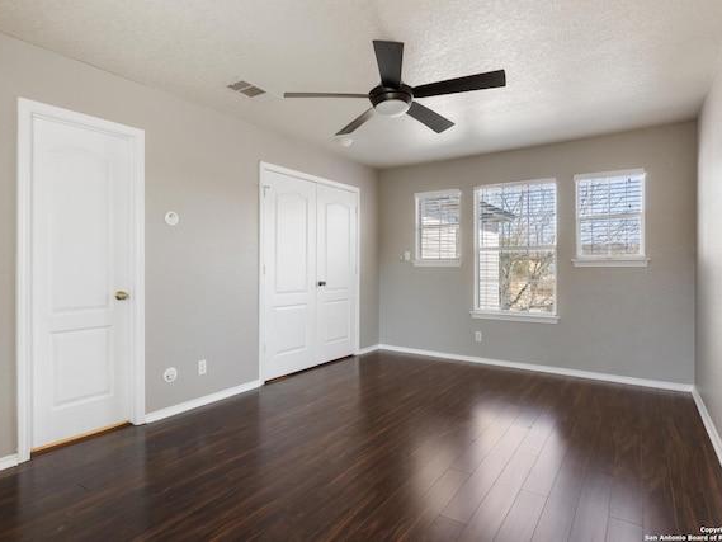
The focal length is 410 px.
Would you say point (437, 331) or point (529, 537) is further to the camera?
point (437, 331)

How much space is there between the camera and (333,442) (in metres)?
2.91

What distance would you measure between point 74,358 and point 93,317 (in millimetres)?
309

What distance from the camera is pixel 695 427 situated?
10.6 feet

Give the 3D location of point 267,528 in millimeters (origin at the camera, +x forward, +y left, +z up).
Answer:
(1938, 450, -1229)

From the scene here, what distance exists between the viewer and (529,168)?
496cm

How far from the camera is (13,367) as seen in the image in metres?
2.51

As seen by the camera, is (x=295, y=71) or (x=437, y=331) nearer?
(x=295, y=71)

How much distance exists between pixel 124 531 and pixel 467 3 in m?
3.19

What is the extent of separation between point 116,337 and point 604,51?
405 cm

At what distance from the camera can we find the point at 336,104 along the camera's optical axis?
3604mm

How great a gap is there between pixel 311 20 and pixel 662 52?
7.62ft

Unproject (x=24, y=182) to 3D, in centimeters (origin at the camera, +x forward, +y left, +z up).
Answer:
(256, 216, 57)

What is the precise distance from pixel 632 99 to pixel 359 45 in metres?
2.49

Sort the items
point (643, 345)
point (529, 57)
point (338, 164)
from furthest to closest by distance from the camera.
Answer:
point (338, 164) → point (643, 345) → point (529, 57)

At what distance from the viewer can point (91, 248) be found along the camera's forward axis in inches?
117

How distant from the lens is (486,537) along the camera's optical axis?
1.90 m

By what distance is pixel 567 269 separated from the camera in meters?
4.75

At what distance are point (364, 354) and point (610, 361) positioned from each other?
2.95 m

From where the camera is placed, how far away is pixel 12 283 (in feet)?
8.23

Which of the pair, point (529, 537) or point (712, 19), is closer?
point (529, 537)

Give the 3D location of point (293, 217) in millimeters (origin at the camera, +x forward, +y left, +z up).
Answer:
(4676, 776, 612)

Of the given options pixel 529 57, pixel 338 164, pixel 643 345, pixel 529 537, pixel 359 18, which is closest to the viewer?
pixel 529 537
